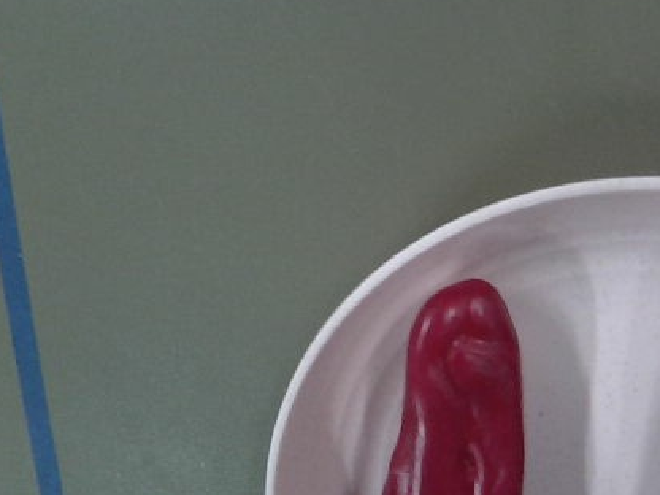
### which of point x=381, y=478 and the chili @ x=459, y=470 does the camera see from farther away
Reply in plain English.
Of point x=381, y=478 and the chili @ x=459, y=470, the one sitting further away is point x=381, y=478.

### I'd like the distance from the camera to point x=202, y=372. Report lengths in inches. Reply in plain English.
From the lens, point x=202, y=372 is about 9.6 in away.

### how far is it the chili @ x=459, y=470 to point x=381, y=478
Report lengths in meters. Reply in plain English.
Going straight from the chili @ x=459, y=470 to point x=381, y=478 covers 0.038 m.

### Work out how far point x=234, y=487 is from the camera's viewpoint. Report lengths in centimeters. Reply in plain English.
Point x=234, y=487 lies at roughly 25.1 cm from the camera.

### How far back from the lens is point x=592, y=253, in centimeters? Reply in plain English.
The camera sees point x=592, y=253 at a depth of 18.3 cm.

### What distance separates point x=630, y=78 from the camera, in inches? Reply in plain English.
Point x=630, y=78 has a depth from the camera of 7.1 in.

